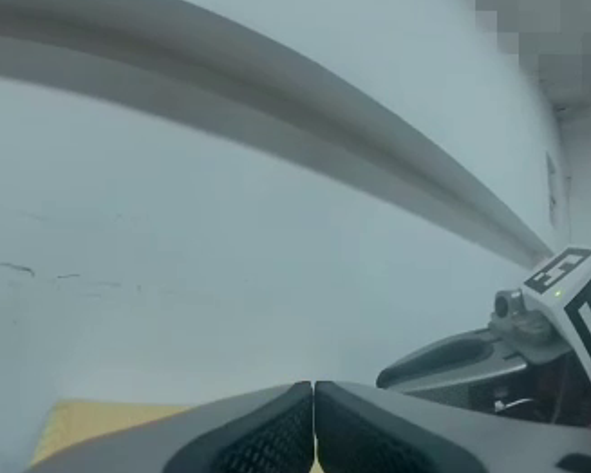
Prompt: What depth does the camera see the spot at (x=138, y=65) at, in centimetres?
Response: Its depth is about 48.3 cm.

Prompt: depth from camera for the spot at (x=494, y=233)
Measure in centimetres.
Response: The spot at (x=494, y=233) sits about 145.5 cm away.

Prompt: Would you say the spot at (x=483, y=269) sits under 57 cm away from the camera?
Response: No

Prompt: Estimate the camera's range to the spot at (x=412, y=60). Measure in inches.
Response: Approximately 28.1 in.

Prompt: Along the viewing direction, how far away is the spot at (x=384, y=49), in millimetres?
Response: Depth: 640 mm.

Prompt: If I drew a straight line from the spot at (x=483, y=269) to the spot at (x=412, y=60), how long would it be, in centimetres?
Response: It's about 119.0 cm.

